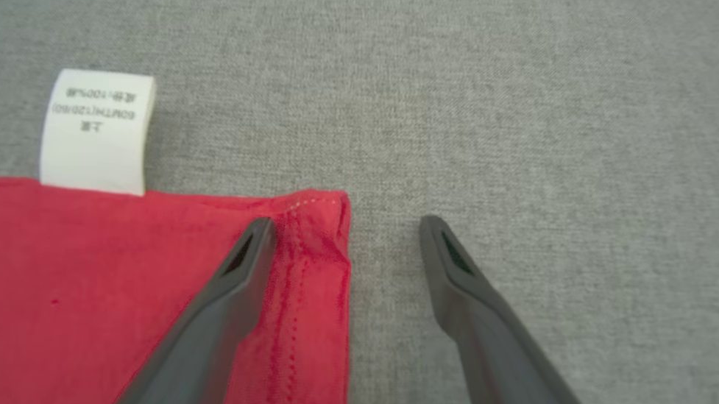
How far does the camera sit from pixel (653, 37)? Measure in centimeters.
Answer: 15.2 cm
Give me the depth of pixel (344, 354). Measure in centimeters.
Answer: 8.7 cm
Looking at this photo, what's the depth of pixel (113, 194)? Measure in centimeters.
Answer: 9.4 cm
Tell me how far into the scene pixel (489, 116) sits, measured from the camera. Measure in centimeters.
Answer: 12.3 cm
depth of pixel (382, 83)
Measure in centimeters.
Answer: 12.3 cm
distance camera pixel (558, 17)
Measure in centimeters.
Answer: 14.8 cm
